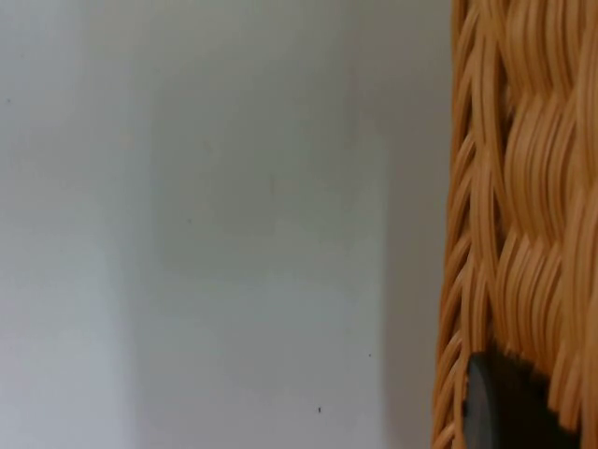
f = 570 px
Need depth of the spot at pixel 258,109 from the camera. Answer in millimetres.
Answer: ~195 millimetres
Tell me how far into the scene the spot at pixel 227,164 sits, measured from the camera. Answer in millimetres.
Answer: ~194 millimetres
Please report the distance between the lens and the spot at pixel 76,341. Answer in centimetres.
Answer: ~18.1 centimetres
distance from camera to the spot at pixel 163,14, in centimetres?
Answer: ~17.7 centimetres
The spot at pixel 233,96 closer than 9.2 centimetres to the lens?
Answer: no
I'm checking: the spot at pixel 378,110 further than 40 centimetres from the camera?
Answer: no
